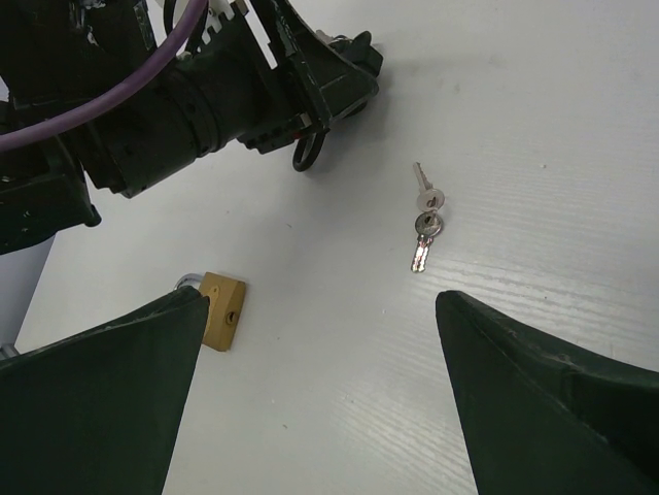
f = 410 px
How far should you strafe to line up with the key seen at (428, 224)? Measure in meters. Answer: Something like 0.076 meters right.
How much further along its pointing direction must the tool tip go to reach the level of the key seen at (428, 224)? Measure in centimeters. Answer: The key seen at (428, 224): 11.8 centimeters.
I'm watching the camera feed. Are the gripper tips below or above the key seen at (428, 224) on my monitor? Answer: The gripper tips appear below the key seen at (428, 224) in the photo.
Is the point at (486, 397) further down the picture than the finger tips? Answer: Yes.
